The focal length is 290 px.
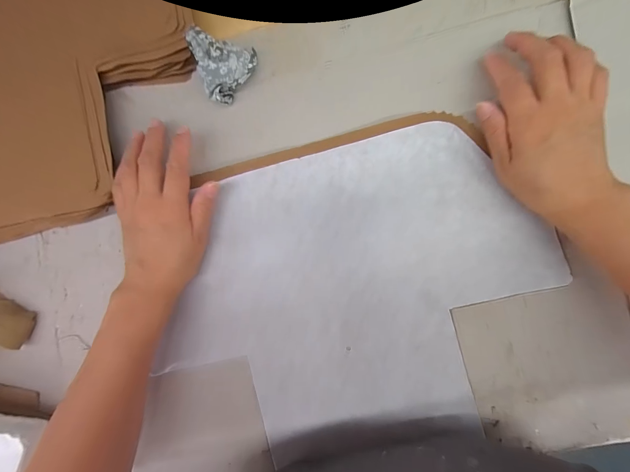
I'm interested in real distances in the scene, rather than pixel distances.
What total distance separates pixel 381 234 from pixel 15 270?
1.305ft

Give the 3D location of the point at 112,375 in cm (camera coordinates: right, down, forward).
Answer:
(-16.6, 11.5, 23.5)

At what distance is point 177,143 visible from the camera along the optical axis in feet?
0.84

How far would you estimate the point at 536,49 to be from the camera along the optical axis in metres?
0.23

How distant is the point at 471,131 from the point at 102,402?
1.306ft

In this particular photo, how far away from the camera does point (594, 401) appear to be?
0.26 meters

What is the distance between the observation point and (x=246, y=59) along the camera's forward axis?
10.75 inches

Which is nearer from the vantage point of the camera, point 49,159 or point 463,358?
point 463,358

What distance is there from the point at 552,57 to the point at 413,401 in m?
0.31

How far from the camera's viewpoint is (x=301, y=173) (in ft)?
0.93

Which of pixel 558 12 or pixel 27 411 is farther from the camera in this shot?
pixel 27 411

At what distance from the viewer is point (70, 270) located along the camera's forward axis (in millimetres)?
312

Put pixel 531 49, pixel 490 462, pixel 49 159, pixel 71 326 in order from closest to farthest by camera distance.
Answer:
1. pixel 490 462
2. pixel 531 49
3. pixel 71 326
4. pixel 49 159

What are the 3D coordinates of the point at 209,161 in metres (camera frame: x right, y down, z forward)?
(-0.107, -0.076, 0.292)

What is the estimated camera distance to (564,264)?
259mm

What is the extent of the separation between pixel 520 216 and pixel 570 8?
0.617ft

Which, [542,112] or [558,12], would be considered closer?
[542,112]

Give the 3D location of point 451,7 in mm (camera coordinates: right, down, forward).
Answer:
(128, -214, 268)

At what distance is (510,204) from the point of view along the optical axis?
26.3 centimetres

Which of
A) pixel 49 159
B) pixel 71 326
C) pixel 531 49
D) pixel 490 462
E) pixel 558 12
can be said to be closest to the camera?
pixel 490 462

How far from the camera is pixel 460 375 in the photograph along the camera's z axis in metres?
0.27

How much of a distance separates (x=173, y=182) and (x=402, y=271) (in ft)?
0.75

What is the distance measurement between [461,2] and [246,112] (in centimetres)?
22.8
